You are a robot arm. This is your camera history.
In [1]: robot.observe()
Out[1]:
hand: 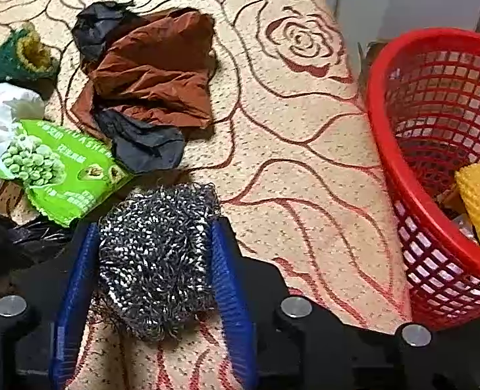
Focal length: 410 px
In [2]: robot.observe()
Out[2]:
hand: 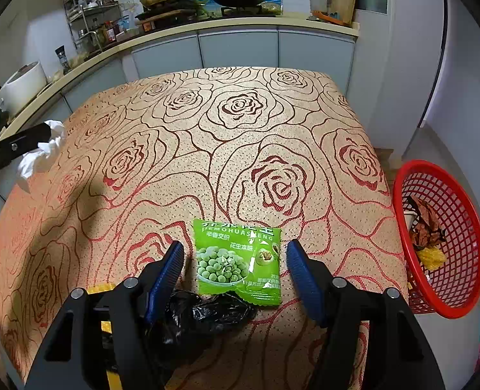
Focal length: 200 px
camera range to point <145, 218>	15cm.
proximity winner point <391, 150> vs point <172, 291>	Point <172, 291>.
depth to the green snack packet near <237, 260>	11cm.
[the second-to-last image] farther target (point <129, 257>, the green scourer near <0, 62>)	The green scourer near <0, 62>.
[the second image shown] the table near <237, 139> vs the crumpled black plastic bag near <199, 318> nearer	The crumpled black plastic bag.
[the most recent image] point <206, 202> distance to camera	16cm.
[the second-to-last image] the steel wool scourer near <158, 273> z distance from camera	12cm.
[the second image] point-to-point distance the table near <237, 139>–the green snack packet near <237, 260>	14cm.
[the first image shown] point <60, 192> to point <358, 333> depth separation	6cm.
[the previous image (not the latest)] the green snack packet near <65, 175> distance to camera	15cm.
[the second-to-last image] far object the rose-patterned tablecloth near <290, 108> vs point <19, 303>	The rose-patterned tablecloth near <290, 108>.
